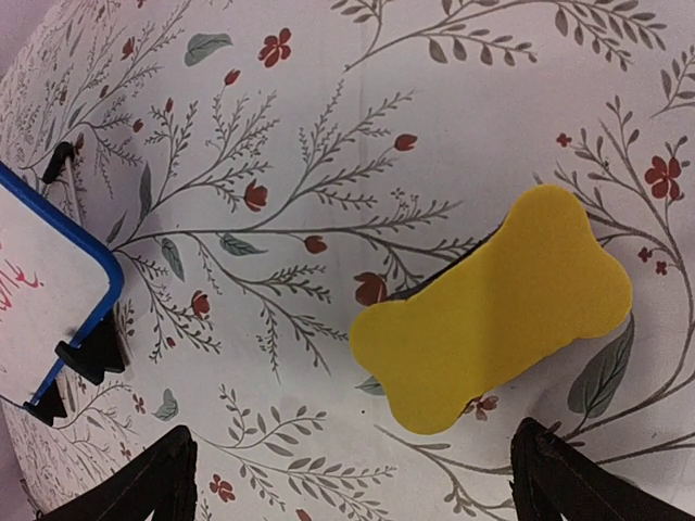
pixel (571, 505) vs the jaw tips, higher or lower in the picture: lower
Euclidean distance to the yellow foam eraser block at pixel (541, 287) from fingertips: 6 cm
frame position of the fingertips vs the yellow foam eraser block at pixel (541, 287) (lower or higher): lower
